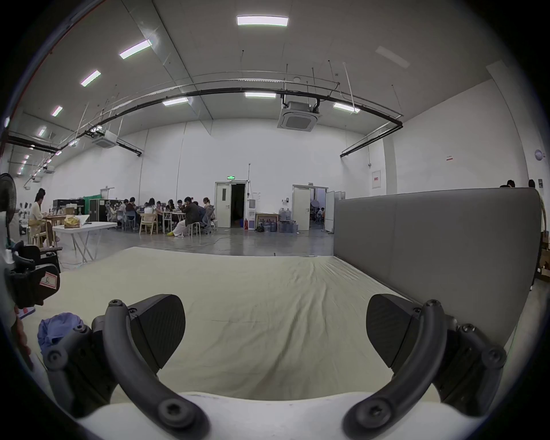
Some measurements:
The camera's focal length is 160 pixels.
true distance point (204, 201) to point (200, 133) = 3.9 m
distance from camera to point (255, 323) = 0.5 m
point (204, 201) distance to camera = 5.6 m
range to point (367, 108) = 3.2 m
